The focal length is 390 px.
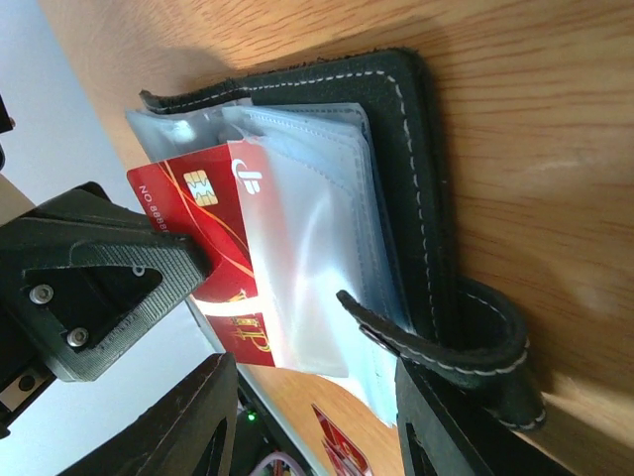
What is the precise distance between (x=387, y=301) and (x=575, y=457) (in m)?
0.043

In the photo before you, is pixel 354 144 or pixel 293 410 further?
pixel 293 410

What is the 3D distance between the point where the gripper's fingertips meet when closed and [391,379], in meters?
0.020

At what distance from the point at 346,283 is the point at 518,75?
0.054 meters

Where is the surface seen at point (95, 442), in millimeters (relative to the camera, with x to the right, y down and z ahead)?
(-391, 371, 689)

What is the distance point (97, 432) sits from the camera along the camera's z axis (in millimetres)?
687

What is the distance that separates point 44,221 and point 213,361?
0.097 m

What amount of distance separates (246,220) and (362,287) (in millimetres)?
41

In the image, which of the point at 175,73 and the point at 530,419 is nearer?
the point at 530,419

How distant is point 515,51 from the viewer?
0.147ft

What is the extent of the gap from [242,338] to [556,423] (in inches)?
4.03

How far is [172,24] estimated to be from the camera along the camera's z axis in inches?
5.08

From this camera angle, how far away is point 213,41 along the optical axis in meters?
0.109

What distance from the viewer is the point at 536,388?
0.066 m

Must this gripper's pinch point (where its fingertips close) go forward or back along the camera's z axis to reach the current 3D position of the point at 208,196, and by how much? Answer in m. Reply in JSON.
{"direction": "forward", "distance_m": 0.018}

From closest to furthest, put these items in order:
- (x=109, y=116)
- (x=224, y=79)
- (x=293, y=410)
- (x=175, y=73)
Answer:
(x=224, y=79) < (x=175, y=73) < (x=293, y=410) < (x=109, y=116)

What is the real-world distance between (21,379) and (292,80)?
157 mm

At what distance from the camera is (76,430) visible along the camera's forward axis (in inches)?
26.15

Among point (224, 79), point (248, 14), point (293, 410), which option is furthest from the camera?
point (293, 410)

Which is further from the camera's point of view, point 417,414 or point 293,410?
point 293,410

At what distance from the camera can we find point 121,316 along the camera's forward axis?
0.474ft

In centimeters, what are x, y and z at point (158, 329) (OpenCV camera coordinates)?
(-28.2, 17.2, 70.5)

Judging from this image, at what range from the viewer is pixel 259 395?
1.531ft

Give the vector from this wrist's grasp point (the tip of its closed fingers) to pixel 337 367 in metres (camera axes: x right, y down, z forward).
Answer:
(0.006, 0.005, 0.018)

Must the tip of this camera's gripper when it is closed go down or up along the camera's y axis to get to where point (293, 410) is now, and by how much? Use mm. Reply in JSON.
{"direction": "down", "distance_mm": 106}

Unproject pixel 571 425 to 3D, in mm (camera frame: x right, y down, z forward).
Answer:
(44, 33, 66)

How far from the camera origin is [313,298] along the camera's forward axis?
104 millimetres
